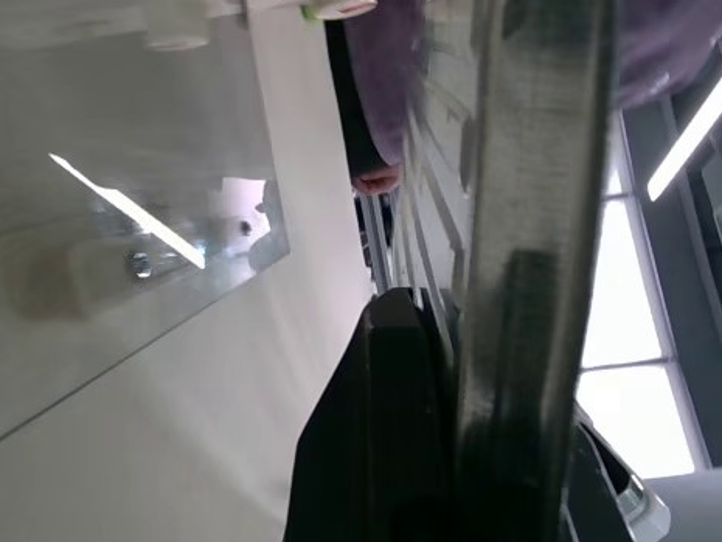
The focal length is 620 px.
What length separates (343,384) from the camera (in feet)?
0.233

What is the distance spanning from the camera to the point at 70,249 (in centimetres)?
16.8

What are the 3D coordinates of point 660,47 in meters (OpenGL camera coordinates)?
(0.441, 0.330, -0.884)

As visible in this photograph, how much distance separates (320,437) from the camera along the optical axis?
6.6 cm

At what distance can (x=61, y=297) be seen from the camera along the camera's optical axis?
16.3cm

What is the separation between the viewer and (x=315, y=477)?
6.3 centimetres

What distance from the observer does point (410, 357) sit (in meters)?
0.070

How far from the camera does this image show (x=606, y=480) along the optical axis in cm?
6.6

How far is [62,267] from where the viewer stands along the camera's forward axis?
165 millimetres

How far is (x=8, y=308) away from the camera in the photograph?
147 mm
